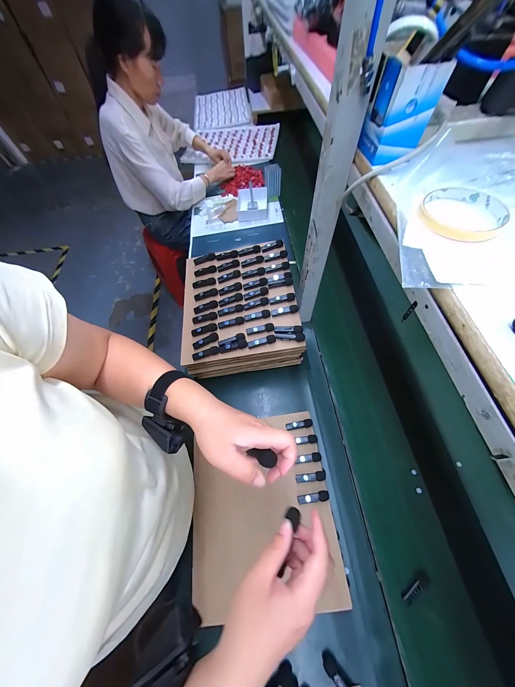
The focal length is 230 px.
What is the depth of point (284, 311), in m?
0.543
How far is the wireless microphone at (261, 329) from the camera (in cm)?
54.4
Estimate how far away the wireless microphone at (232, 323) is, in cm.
56.5
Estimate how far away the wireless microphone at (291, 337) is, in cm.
51.9
